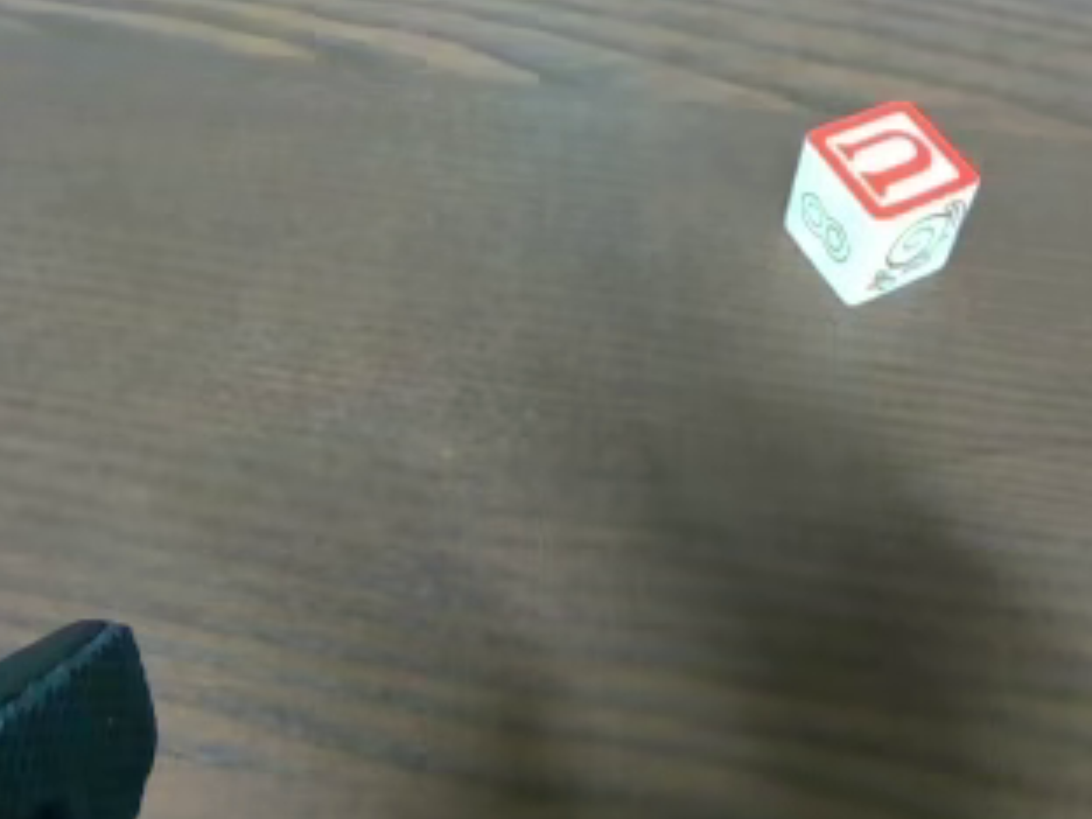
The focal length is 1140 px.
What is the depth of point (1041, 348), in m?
0.27
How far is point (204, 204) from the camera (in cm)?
27.1
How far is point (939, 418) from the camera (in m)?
0.25
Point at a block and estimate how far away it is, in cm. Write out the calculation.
Location: (887, 180)
Edge pixels: (819, 128), (936, 267)
Size in pixels = sqrt((936 - 819)^2 + (267 - 128)^2) = 182 px
Physical size: about 4.4 cm
Depth = focal length * physical size / size in pixels = 1140 * 4.4 / 182 = 27.6 cm
